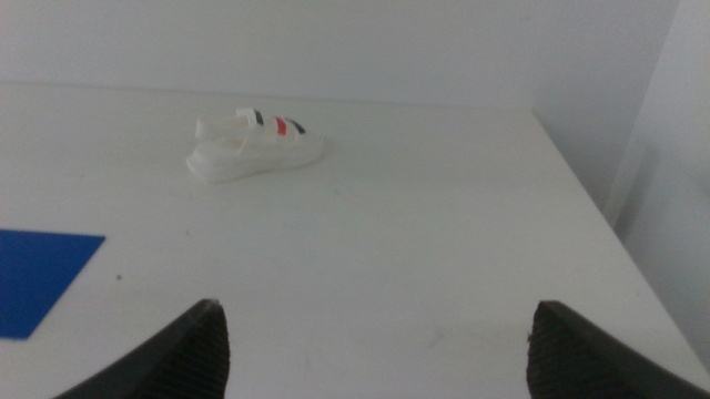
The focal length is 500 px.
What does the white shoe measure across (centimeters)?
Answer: ~5.7 cm.
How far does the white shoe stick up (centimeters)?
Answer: ~4.8 cm.
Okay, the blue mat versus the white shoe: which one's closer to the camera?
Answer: The blue mat.
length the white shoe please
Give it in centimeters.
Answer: ~10.6 cm.
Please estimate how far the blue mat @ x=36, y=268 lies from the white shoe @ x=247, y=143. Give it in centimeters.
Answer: ~18.7 cm.
